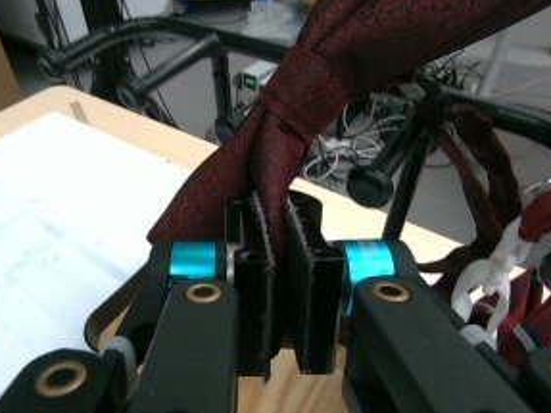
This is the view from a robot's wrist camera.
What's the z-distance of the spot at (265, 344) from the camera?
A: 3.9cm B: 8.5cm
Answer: B
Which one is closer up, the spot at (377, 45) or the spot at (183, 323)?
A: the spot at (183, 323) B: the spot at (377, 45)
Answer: A
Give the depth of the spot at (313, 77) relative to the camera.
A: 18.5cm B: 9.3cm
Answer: B
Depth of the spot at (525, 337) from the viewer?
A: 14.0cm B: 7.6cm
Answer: A
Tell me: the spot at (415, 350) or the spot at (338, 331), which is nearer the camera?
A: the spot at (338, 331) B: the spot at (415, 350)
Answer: B
